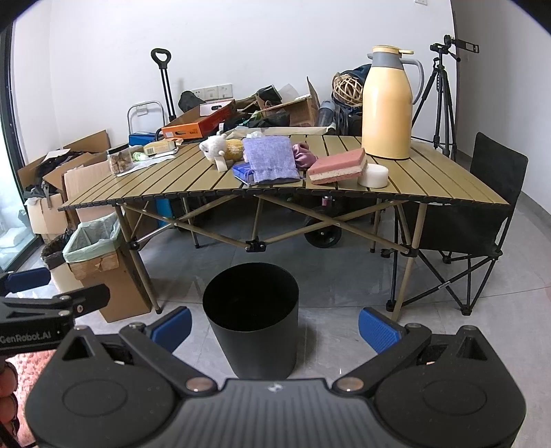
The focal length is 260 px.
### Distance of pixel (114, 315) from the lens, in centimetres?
81.4cm

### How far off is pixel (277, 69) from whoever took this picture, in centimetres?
119.2cm

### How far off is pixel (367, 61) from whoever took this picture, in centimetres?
108.9cm

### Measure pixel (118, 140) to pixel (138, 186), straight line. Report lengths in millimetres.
1352mm

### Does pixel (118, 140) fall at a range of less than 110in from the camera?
Yes

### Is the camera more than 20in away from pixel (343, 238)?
Yes

